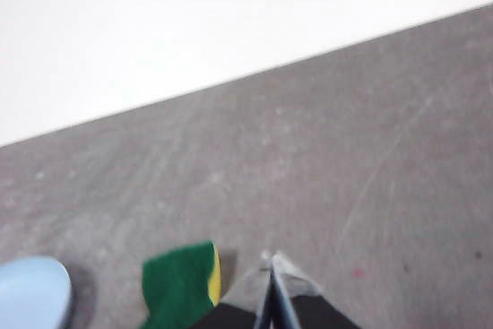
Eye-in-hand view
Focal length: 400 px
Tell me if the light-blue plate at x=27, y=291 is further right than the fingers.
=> No.
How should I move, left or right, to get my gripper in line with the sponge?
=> left
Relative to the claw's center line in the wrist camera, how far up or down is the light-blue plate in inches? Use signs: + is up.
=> -7.2
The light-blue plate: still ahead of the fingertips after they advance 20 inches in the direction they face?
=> No.
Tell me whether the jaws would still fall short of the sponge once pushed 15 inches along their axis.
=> No.
